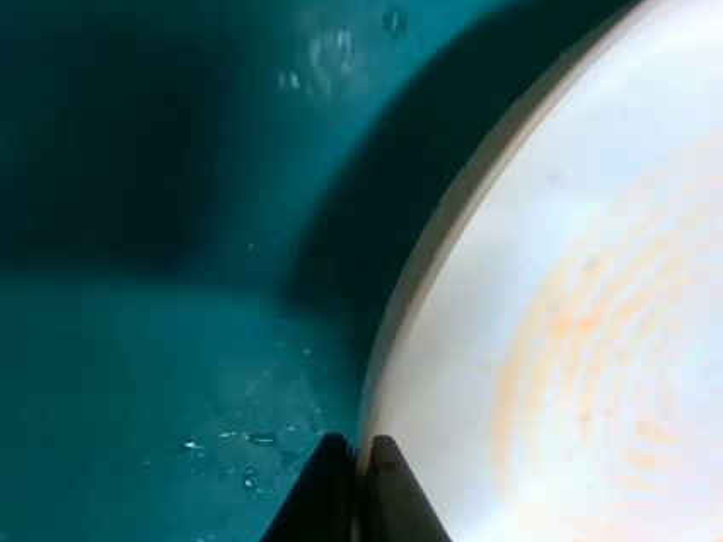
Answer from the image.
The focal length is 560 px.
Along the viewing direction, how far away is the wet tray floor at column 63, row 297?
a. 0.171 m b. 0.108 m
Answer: b
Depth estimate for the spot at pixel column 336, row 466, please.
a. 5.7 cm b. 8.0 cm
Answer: b
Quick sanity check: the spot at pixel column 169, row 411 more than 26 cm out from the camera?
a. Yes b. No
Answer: b
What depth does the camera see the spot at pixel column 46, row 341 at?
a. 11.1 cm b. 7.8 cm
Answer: a
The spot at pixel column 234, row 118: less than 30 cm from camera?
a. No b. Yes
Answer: b
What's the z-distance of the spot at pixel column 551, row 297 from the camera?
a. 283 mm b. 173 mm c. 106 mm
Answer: c
